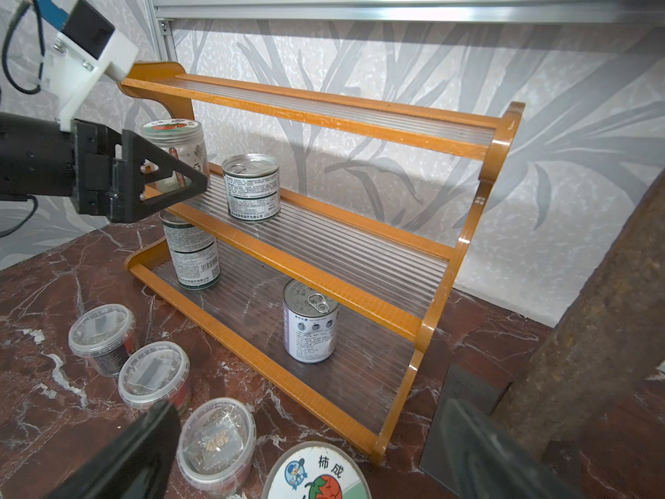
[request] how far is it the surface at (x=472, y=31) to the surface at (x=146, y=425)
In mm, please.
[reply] 526 mm
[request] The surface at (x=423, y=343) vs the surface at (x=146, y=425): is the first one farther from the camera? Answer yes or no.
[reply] Yes
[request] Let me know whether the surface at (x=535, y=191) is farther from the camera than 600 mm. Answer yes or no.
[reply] No
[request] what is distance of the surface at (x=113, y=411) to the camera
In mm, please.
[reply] 314 mm
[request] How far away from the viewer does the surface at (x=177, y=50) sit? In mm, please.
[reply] 660 mm
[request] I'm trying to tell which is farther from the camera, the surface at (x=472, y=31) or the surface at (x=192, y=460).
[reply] The surface at (x=472, y=31)
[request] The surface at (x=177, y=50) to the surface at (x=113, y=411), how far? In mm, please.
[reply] 736 mm
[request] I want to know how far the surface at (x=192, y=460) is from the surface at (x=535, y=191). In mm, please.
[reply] 548 mm
